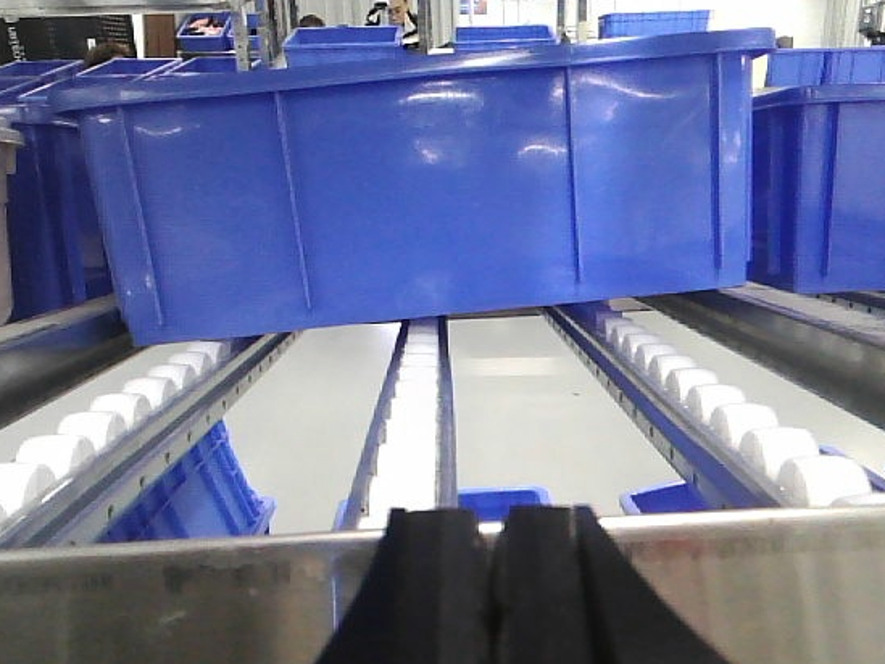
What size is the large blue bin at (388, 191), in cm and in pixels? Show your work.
Real size ≈ 42.3 cm
Edge pixels: (101, 215), (749, 161)
Apparent size = √((749 − 101)² + (215 − 161)²) = 650 px
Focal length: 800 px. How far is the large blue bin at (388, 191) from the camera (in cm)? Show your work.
Distance from the camera = focal length × real size ÷ apparent size = 800 × 42.3 ÷ 650 = 52.1 cm
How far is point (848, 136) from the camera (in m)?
0.575
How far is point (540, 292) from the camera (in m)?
0.548
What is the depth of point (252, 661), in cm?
14.6
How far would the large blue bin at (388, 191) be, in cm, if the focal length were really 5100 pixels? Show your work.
Distance from the camera = focal length × real size ÷ apparent size = 5100 × 42.3 ÷ 650 = 331.9 cm
